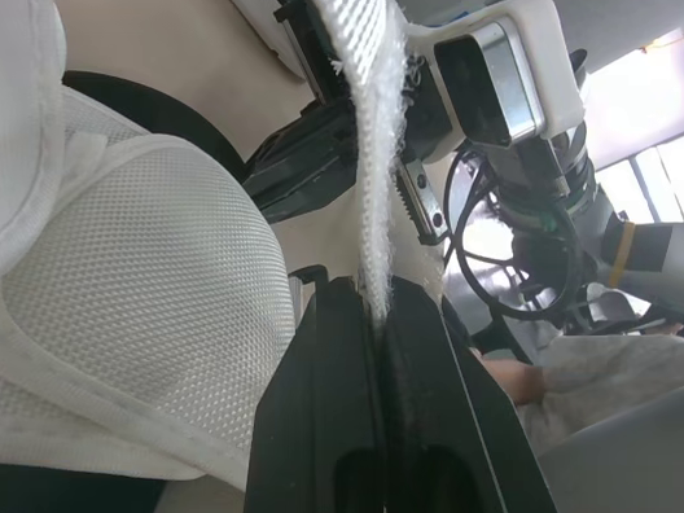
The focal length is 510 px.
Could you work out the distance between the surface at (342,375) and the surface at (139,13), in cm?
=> 24.7 cm
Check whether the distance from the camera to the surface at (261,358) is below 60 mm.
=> no
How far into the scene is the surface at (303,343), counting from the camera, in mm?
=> 71 mm
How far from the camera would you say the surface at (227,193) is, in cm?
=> 14.1 cm
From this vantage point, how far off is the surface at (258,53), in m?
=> 0.327 m
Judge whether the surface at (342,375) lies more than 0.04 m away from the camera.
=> yes
